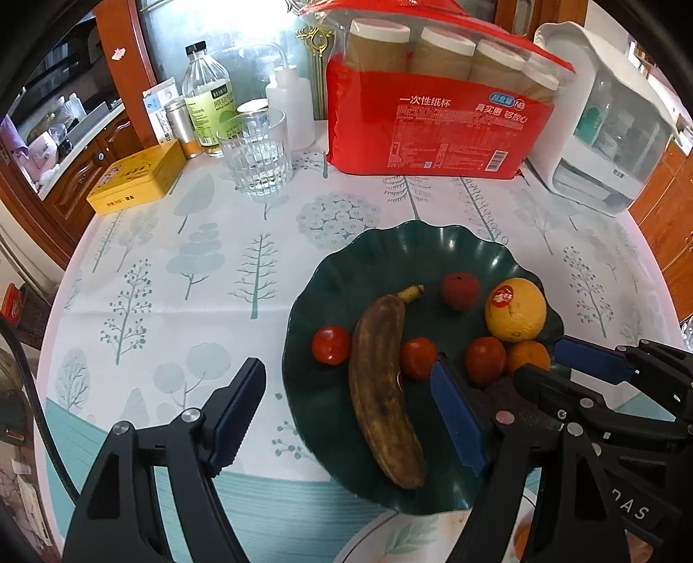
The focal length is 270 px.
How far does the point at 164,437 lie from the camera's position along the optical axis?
61mm

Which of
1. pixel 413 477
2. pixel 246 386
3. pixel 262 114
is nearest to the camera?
pixel 246 386

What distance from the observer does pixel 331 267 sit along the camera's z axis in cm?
21.6

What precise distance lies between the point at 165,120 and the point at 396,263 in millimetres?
462

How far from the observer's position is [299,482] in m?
0.16

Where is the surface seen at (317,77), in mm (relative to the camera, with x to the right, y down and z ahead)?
(-47, -372, 345)

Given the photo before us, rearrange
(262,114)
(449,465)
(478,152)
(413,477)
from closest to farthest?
(413,477) < (449,465) < (478,152) < (262,114)

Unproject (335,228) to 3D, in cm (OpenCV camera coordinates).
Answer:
(-1.0, -6.7, 27.0)

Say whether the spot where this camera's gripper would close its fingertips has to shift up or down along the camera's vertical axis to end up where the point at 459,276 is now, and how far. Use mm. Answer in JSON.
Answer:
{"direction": "up", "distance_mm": 49}

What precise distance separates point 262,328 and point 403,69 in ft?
0.89

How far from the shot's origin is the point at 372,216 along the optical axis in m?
0.28

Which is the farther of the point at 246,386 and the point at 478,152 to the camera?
the point at 478,152

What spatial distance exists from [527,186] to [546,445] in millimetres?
405

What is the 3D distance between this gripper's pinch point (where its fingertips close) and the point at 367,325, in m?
0.06

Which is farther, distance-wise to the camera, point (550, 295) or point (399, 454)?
point (550, 295)

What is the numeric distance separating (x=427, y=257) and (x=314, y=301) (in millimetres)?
110

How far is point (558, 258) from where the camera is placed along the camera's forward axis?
25.3 cm

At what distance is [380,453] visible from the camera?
144mm

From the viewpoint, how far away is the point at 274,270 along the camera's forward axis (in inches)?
9.67

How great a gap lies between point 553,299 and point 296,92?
1.310 feet

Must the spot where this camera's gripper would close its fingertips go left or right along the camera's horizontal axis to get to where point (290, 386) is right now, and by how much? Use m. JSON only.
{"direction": "left", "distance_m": 0.036}

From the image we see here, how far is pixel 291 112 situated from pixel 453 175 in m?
0.23

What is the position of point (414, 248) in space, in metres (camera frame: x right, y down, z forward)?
(0.063, -0.041, 0.234)

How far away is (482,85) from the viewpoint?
0.18 meters

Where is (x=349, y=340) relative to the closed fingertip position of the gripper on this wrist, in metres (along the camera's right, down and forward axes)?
(0.003, -0.002, 0.057)

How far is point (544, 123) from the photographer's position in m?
0.21

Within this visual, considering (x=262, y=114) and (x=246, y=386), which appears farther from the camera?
(x=262, y=114)
